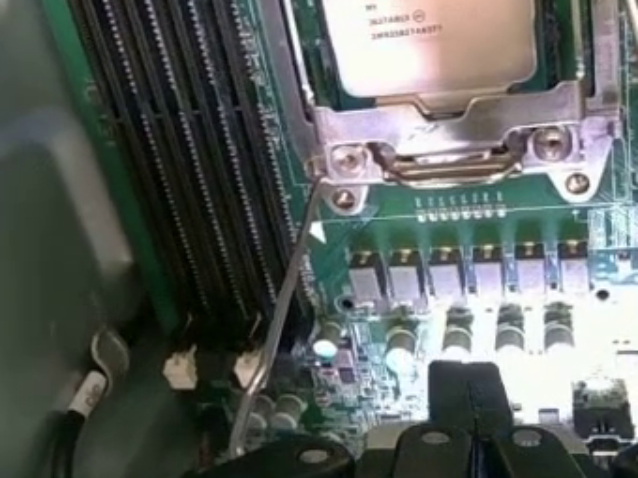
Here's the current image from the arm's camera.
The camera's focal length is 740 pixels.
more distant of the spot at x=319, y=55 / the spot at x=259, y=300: spot at x=259, y=300
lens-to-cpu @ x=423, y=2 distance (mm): 146
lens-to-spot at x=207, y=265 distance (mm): 202
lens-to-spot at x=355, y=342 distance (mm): 208
